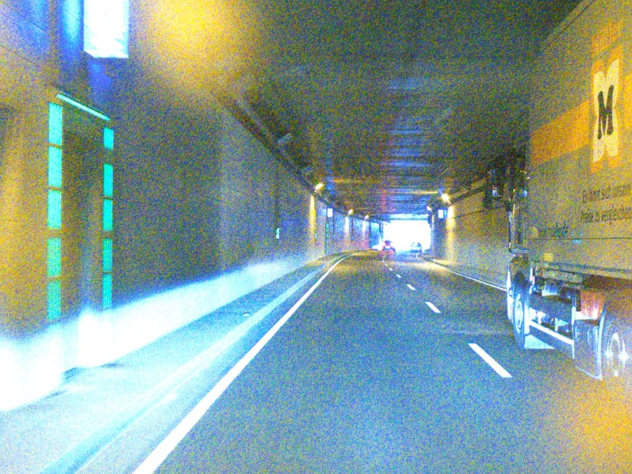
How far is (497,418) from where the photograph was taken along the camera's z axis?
763 cm

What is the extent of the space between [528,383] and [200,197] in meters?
6.90

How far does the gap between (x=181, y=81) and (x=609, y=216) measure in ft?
22.4

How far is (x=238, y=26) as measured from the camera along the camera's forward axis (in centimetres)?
1404

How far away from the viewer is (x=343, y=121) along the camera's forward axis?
2504 centimetres

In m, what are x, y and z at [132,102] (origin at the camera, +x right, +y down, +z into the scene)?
(-2.02, -1.42, 10.12)

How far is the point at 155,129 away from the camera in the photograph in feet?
37.5

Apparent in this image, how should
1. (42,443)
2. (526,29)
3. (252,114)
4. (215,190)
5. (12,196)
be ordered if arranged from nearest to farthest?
(42,443) → (12,196) → (526,29) → (215,190) → (252,114)

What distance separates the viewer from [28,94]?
712 centimetres

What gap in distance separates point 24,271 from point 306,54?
928cm

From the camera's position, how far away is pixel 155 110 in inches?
450

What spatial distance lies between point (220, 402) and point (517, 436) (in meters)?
2.87

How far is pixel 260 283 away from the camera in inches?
931

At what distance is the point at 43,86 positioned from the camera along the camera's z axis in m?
7.44

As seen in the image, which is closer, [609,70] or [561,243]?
[609,70]

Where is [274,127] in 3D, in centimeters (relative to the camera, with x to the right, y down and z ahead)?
(-116, -293, 2552)

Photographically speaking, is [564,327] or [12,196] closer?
[12,196]

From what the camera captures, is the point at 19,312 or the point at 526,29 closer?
the point at 19,312

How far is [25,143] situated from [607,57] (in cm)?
536

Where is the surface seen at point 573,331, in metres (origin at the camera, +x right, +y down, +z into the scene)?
(3.10, 1.09, 10.66)

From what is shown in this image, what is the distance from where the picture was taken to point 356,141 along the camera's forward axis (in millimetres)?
30380

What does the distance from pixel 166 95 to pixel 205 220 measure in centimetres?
331

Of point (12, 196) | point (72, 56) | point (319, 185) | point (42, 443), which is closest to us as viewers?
point (42, 443)
